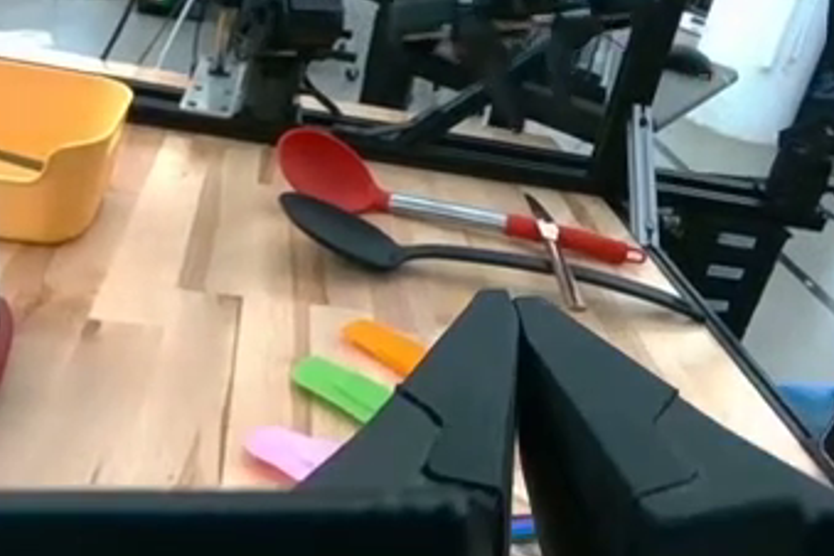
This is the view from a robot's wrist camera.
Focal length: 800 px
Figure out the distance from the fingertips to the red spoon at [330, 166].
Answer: Right now, the red spoon at [330, 166] is 44.4 centimetres from the gripper tips.
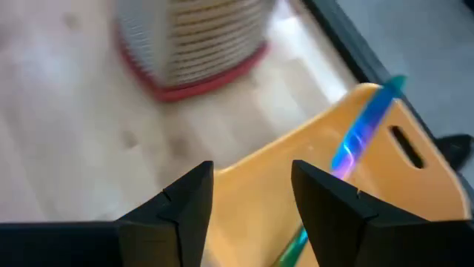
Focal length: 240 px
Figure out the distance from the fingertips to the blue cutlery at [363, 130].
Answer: Right now, the blue cutlery at [363, 130] is 14.2 centimetres from the gripper tips.
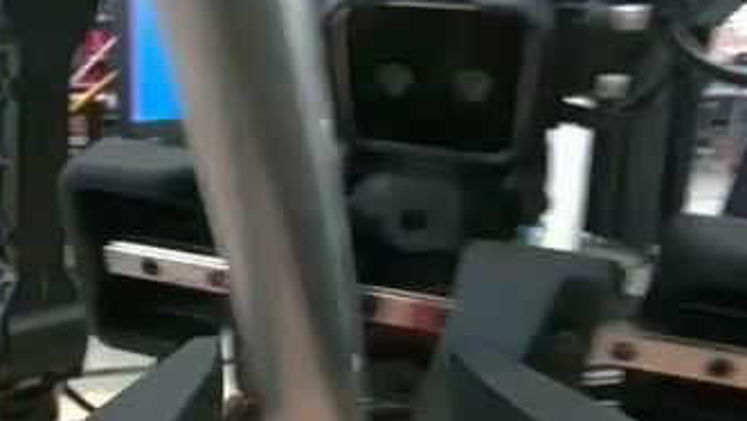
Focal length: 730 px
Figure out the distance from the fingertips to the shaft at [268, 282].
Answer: Right now, the shaft at [268, 282] is 2.6 centimetres from the gripper tips.
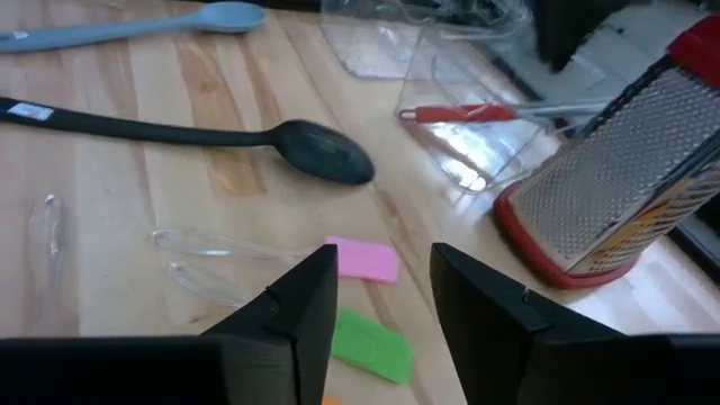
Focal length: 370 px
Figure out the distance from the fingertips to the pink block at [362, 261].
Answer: Right now, the pink block at [362, 261] is 18.4 centimetres from the gripper tips.
